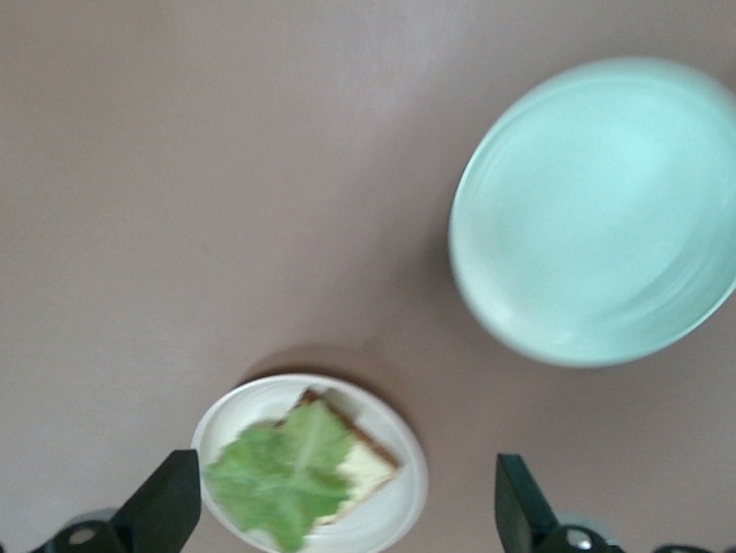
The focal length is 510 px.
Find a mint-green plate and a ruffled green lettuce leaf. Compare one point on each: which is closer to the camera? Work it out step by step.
Mint-green plate: at (610, 214), depth ≈ 34.4 cm
Ruffled green lettuce leaf: at (278, 475), depth ≈ 42.8 cm
Comparison: 34.4 < 42.8
Answer: mint-green plate
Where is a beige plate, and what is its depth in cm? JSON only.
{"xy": [386, 534], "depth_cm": 44.4}
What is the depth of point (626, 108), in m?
0.317
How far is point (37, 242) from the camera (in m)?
0.399
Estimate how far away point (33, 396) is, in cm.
45.3
